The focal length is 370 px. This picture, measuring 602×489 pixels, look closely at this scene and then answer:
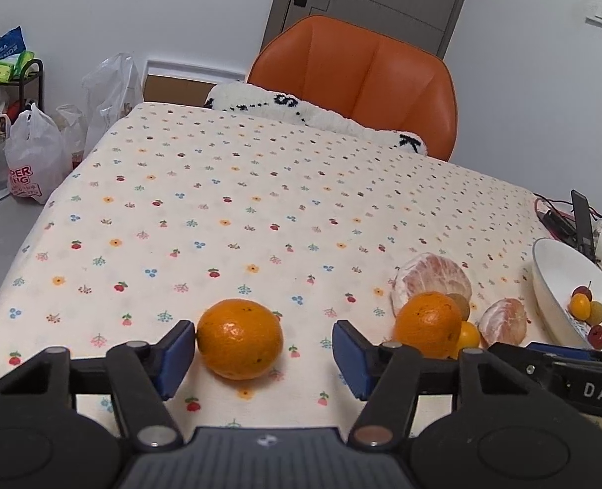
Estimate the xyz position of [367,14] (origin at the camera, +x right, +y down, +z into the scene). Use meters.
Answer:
(0.325, -1.039, 1.427)

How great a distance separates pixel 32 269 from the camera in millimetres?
170

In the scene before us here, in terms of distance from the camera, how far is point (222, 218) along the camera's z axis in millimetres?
264

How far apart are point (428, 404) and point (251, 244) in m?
0.152

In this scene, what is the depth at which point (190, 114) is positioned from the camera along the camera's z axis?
1.342 ft

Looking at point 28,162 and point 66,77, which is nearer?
point 28,162

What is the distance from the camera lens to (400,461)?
0.055 metres

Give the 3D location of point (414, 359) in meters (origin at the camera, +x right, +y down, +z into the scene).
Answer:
(0.032, 0.032, 0.096)

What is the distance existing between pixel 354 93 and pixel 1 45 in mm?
1498

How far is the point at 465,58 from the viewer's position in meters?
1.447

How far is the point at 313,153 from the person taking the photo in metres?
0.411

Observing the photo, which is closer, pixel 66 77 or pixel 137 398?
pixel 137 398

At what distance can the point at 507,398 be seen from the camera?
0.067 m

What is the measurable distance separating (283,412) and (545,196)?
4.110ft

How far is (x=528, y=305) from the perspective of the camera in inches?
11.76

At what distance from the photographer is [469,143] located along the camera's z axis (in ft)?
4.729

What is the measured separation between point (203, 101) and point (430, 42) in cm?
113.1

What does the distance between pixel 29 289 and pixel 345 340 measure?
0.165 meters

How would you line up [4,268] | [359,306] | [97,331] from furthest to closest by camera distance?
[4,268], [359,306], [97,331]

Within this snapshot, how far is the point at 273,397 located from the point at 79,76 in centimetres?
173.8

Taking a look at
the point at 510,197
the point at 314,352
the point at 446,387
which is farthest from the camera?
the point at 510,197

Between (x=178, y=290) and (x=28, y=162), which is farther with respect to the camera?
(x=28, y=162)

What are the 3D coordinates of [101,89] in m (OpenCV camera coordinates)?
(-0.759, -0.608, 1.191)
